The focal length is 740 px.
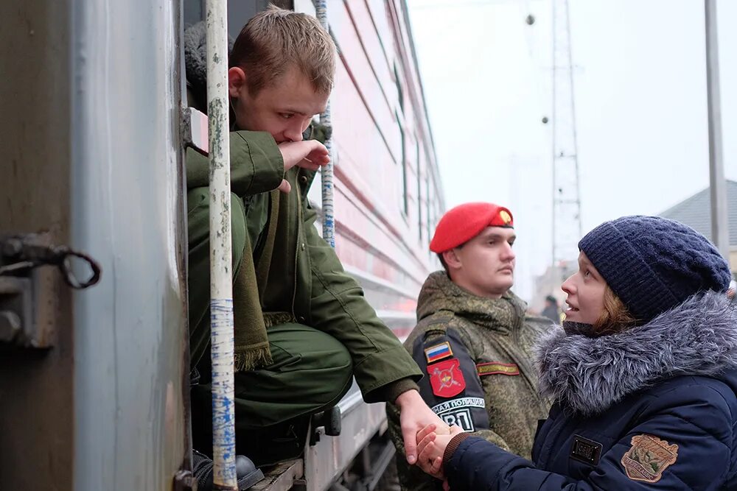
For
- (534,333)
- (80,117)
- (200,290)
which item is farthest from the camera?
(534,333)

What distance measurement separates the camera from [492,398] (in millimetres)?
2031

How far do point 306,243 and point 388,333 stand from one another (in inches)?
9.9

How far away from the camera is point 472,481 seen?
1381 mm

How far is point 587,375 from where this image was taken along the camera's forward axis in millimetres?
1324

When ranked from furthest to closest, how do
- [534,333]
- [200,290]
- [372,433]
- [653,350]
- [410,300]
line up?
[410,300] → [372,433] → [534,333] → [653,350] → [200,290]

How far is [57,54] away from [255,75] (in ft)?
1.81

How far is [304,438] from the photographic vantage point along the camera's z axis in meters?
1.59

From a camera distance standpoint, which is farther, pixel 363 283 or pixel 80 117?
pixel 363 283

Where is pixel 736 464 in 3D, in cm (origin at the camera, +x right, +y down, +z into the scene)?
(60, 35, 119)

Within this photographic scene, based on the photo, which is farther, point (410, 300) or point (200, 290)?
point (410, 300)

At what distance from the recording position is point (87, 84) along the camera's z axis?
84 centimetres

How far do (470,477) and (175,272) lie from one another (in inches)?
29.0

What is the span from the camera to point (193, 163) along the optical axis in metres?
1.10

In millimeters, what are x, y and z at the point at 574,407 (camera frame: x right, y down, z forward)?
(376, 296, 1348)

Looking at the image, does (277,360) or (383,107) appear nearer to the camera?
(277,360)

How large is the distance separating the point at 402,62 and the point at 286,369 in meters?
3.96

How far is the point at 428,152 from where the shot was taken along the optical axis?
8086 millimetres

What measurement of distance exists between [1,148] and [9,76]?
0.08 m

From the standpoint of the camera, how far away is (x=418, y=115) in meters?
6.72

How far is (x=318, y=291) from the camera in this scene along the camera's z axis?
1.53 m

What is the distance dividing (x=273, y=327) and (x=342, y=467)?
83 cm

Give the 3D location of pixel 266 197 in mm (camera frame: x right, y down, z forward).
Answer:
(-191, -89, 1378)
